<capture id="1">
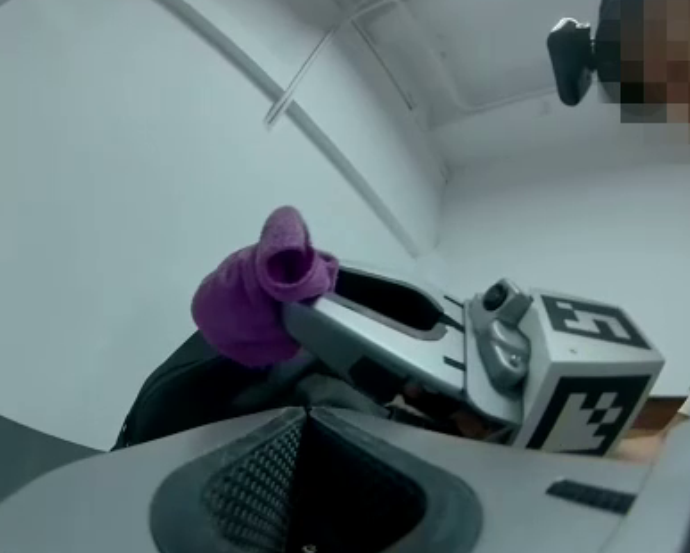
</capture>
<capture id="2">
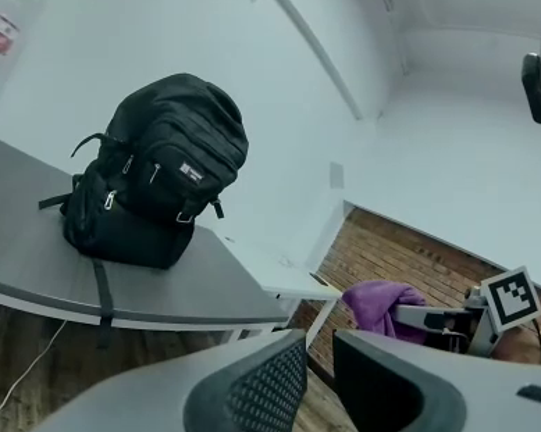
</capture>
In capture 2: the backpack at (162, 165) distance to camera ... 45 centimeters
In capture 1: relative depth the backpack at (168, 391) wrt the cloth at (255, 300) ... 5 centimeters
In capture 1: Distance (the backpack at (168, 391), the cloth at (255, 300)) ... 14 centimeters
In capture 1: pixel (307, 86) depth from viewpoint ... 108 centimeters
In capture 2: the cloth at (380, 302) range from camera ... 23 centimeters
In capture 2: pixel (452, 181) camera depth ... 113 centimeters
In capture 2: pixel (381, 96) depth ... 167 centimeters
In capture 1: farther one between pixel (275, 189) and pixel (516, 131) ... pixel (516, 131)
